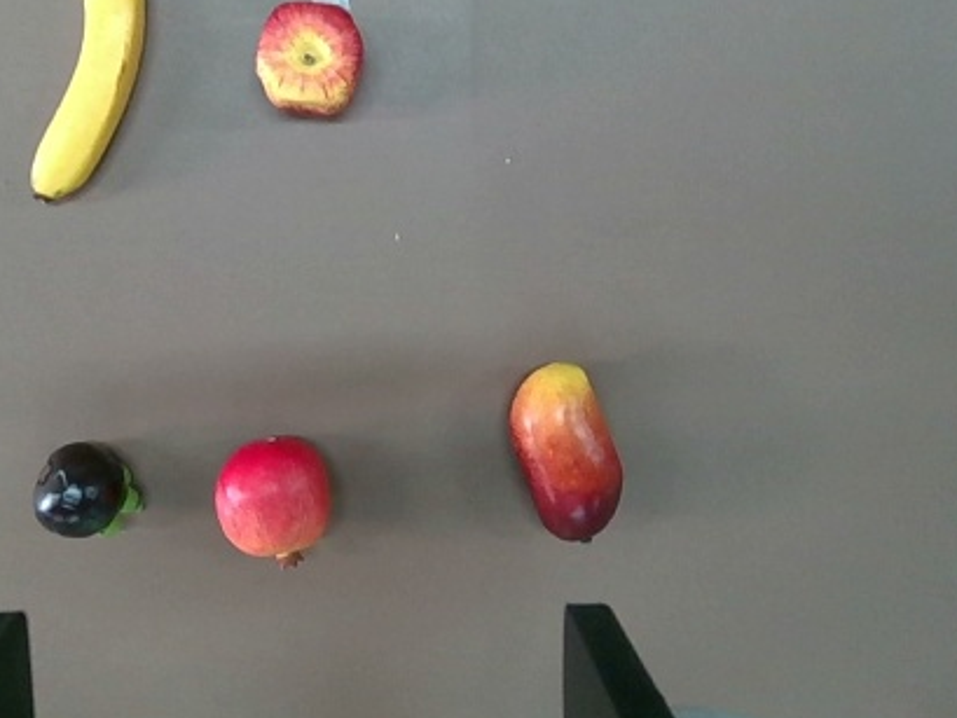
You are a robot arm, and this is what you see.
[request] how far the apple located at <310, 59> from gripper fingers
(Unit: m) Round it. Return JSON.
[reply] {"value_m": 0.42}
